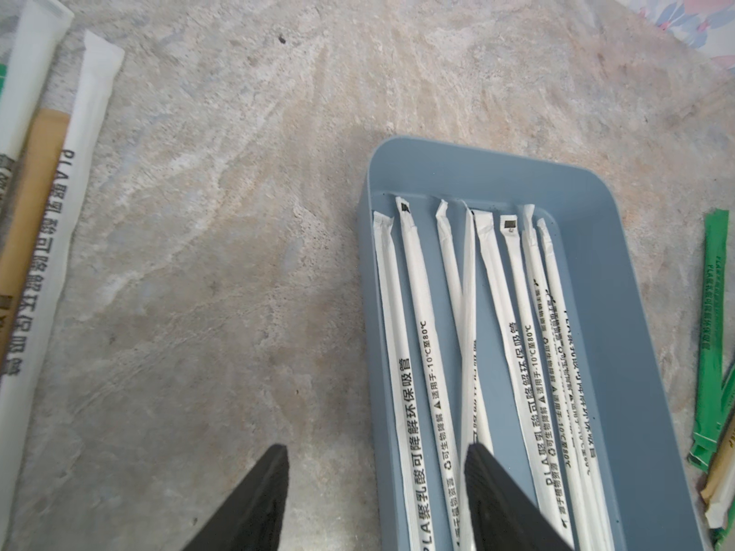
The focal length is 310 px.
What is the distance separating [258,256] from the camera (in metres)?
0.16

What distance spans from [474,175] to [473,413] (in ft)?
0.43

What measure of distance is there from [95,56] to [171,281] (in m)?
0.11

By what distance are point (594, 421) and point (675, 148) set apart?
32.4cm

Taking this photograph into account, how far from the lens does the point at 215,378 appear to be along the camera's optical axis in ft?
0.47

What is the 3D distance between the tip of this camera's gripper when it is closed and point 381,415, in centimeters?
5.1

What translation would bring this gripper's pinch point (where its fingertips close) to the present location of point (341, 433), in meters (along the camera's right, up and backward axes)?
(-0.017, -0.022, -0.060)

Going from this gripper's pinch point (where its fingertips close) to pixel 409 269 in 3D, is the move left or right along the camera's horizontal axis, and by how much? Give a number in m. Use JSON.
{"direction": "right", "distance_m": 0.020}

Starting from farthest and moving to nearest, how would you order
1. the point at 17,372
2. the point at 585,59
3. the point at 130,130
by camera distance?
the point at 585,59 → the point at 130,130 → the point at 17,372

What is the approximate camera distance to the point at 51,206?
135 millimetres

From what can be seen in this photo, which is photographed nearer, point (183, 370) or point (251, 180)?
point (183, 370)

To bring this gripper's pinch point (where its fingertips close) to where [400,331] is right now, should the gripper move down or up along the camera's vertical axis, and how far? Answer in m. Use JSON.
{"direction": "up", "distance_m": 0.023}

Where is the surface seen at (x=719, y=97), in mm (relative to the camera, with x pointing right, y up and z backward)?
(483, 229, -405)

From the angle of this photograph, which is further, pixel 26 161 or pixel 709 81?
pixel 709 81

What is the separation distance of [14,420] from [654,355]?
0.32 m

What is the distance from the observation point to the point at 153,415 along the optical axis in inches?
5.25

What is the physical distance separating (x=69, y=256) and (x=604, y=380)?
0.31 meters

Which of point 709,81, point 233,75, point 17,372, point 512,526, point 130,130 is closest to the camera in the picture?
point 512,526

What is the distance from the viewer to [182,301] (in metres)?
0.15

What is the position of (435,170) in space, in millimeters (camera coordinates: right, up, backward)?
(41, 58, -182)

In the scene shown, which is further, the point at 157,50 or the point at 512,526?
the point at 157,50

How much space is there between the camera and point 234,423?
14.2 centimetres

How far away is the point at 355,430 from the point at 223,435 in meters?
0.06

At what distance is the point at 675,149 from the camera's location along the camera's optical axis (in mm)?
333

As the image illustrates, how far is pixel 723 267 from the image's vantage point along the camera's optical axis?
0.29 metres

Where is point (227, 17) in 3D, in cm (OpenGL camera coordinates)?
(-8.3, 14.4, -18.9)

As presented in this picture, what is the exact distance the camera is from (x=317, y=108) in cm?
19.5
